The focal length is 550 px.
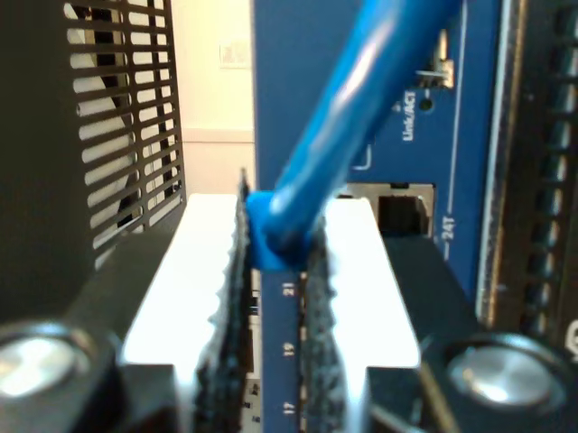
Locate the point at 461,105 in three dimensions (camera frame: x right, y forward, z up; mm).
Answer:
(30, 101, 20)

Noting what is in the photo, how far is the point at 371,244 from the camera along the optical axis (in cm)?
9.0

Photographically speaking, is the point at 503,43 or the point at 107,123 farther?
the point at 107,123

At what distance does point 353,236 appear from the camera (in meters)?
0.092

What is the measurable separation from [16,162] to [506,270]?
268mm

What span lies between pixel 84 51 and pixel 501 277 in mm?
326

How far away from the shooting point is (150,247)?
88 mm

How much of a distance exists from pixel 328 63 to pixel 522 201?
42 mm

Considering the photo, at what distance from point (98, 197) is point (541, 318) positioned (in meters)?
0.331

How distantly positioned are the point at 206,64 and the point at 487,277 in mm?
3107

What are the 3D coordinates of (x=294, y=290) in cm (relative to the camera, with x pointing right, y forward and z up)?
(0.0, 11.5, -1.6)

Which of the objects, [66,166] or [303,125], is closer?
[303,125]

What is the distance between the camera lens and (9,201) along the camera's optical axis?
0.287m

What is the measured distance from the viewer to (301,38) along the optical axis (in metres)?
0.101

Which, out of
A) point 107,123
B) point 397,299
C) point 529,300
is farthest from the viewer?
point 107,123

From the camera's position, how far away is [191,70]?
119.47 inches

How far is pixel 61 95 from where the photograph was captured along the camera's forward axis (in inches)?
12.91

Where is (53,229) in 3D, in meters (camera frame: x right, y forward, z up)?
(-0.142, 0.326, -0.009)

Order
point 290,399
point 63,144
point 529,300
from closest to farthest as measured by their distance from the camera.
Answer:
1. point 529,300
2. point 290,399
3. point 63,144

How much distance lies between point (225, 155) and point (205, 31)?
0.721 m

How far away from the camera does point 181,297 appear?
0.250 feet

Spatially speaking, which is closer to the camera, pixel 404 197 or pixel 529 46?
pixel 529 46

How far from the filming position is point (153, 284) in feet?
0.258
